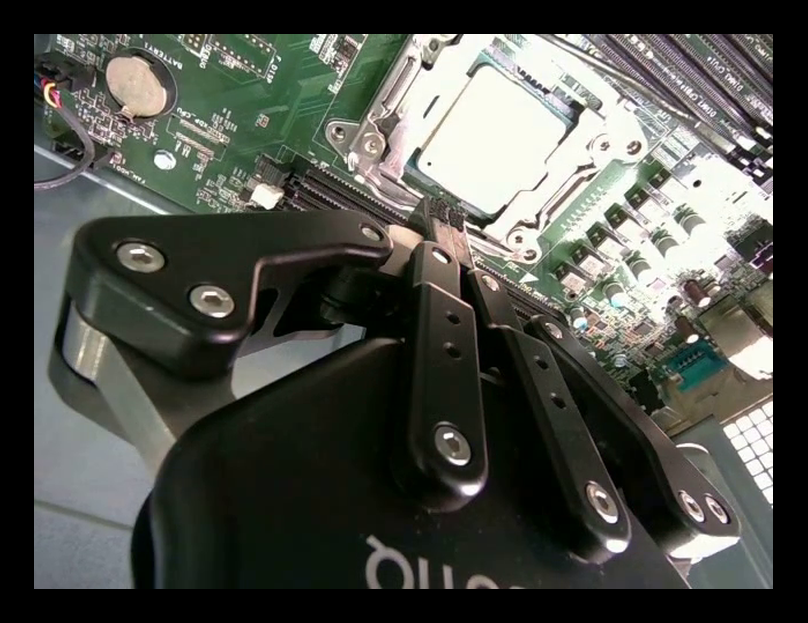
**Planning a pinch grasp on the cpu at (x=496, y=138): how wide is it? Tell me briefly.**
Looks like 4.3 cm.

